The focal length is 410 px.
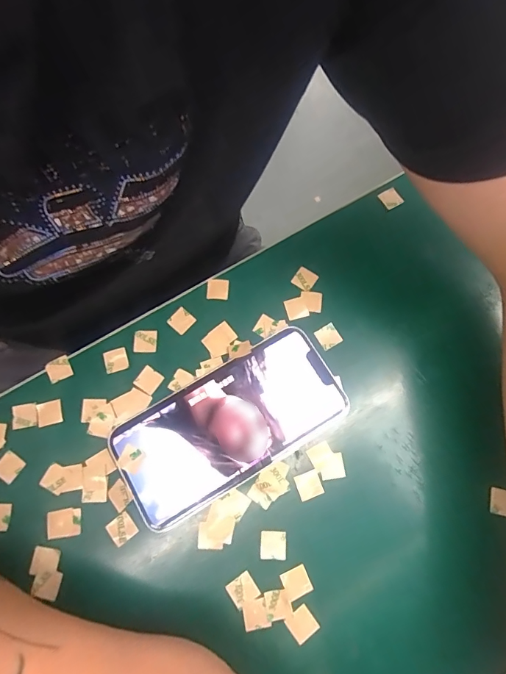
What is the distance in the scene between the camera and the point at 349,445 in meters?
0.269

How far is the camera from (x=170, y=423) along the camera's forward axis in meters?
0.265

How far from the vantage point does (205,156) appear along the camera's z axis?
0.767 ft

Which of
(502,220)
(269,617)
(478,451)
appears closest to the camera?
(502,220)

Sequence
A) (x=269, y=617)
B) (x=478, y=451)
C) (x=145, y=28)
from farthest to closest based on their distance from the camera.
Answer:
1. (x=478, y=451)
2. (x=269, y=617)
3. (x=145, y=28)

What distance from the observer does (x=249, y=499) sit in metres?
0.258

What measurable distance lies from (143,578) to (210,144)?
25.1cm

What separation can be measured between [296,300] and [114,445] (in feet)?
0.511

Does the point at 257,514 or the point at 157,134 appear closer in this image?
the point at 157,134

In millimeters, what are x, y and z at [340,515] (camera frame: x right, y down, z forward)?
(54, 112, 259)

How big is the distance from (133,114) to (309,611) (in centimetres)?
28.0

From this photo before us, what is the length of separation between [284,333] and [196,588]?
0.164 meters

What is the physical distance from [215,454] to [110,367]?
0.305ft

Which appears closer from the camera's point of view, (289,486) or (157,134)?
(157,134)

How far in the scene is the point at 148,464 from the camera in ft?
0.841

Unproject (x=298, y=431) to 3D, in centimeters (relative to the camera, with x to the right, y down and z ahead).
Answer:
(2.9, 6.0, 26.5)

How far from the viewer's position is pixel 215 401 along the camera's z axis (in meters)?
0.268

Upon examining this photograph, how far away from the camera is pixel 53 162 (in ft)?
0.717

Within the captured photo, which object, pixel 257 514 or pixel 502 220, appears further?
pixel 257 514

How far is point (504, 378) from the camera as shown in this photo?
0.759 feet

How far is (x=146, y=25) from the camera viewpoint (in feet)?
0.534

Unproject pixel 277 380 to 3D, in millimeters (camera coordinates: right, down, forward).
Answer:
(16, 28, 272)

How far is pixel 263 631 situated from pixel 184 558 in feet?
0.199
